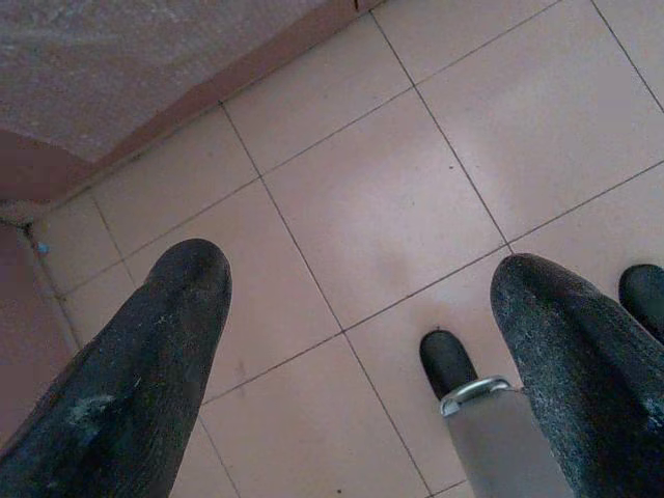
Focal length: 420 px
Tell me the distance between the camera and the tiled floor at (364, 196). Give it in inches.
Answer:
26.5 inches
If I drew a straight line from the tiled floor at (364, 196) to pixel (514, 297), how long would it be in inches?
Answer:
23.2 inches
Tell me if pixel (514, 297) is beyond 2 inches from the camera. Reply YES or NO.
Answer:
YES
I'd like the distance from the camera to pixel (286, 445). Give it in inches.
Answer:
27.2 inches
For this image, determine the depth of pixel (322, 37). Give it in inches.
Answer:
26.2 inches
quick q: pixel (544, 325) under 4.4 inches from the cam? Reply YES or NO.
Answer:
YES
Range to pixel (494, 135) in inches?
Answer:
25.1 inches
